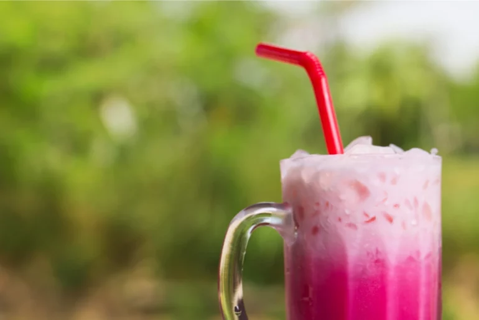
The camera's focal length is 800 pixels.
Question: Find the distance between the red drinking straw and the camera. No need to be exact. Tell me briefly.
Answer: Looks like 39 cm.

